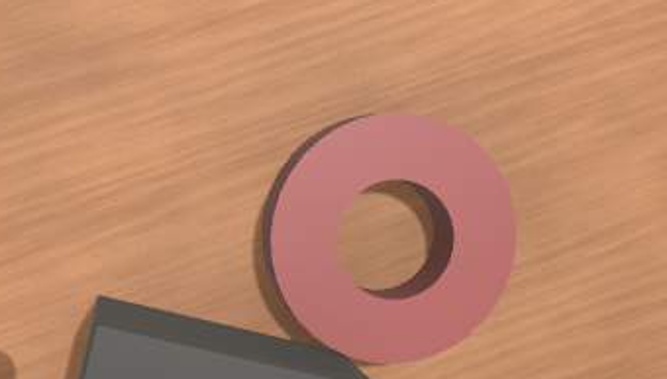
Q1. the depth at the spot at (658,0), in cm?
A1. 31.5 cm.

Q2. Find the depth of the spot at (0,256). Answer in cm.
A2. 28.2 cm.

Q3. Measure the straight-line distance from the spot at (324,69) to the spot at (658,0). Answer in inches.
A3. 3.9 in.

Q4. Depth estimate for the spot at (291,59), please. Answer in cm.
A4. 29.5 cm.

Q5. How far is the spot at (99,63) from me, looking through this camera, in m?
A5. 0.285 m.

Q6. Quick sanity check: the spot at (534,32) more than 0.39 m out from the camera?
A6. Nope.

